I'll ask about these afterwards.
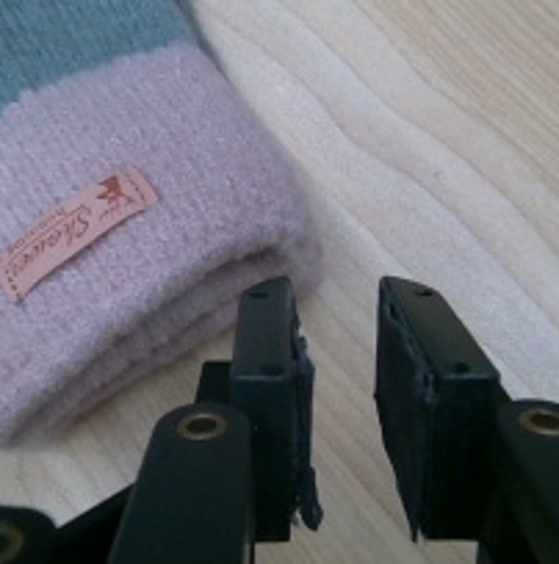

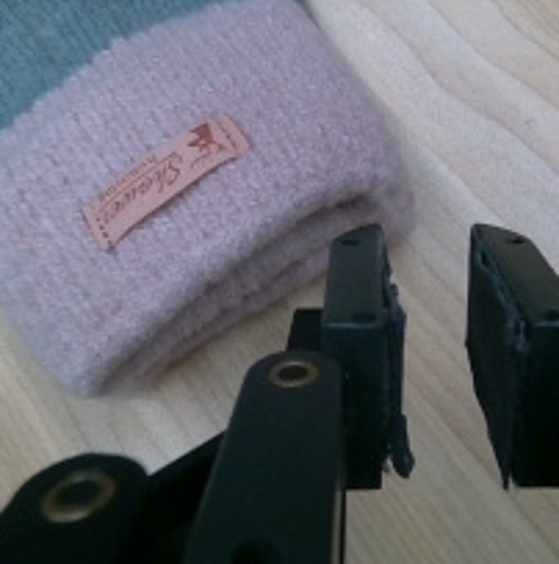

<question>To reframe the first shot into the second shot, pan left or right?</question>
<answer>left</answer>
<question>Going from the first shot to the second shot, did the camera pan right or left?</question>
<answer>left</answer>
